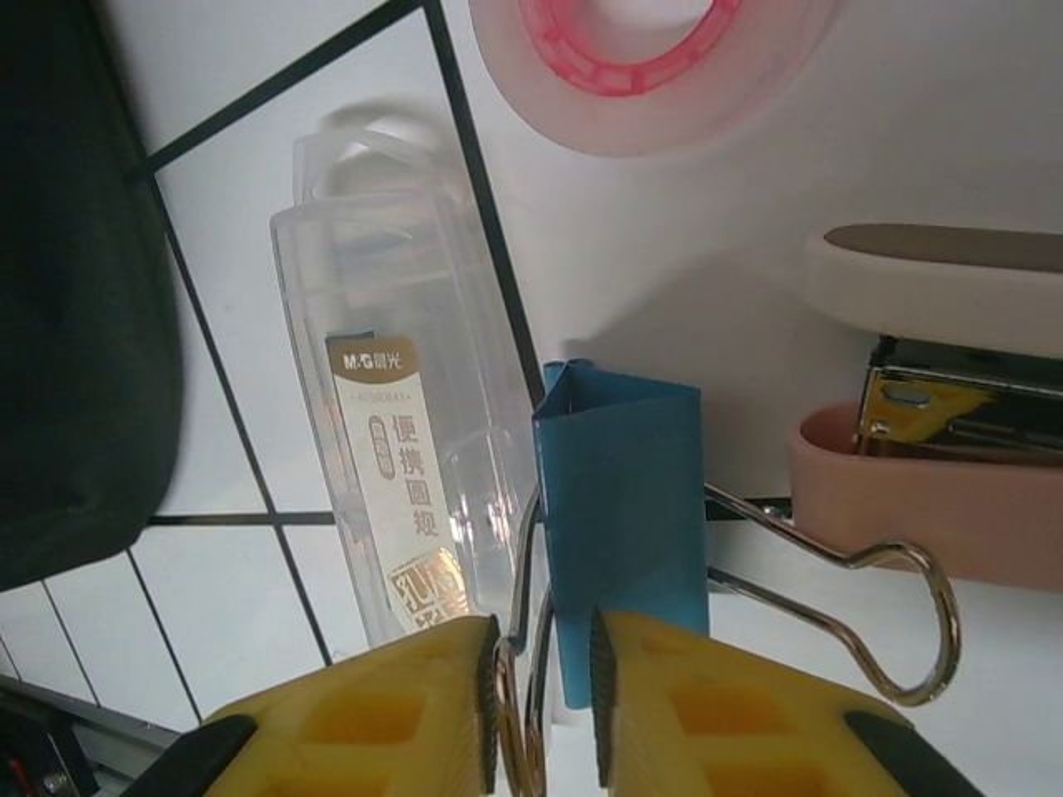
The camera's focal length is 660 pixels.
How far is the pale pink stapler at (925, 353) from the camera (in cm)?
8.1
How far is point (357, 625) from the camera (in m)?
0.184
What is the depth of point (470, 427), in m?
0.125
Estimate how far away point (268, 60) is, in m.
0.137
